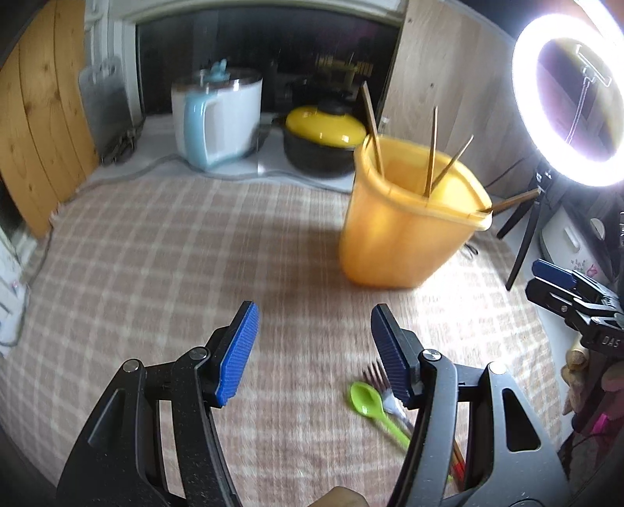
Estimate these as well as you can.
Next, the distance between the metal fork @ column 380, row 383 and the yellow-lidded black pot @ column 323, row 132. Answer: 34.7 cm
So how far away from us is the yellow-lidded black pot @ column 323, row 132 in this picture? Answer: 34.4 cm
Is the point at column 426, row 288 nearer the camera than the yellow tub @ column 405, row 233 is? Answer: no
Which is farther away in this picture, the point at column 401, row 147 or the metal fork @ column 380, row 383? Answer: the point at column 401, row 147
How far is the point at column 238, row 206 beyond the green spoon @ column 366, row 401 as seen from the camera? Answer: 14.0 cm
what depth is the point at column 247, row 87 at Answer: 31.5 cm
